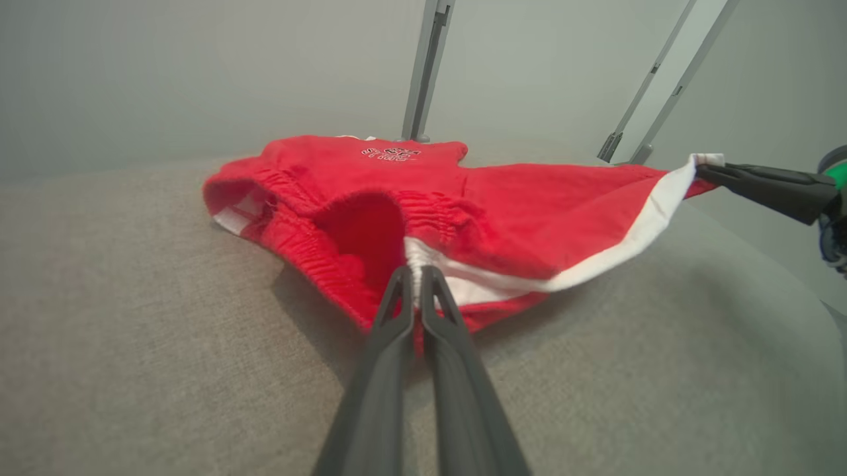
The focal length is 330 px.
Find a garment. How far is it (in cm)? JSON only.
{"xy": [331, 225], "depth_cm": 16.4}
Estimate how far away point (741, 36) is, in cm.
89.5
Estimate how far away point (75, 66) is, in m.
0.377
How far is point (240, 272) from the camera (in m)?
0.178
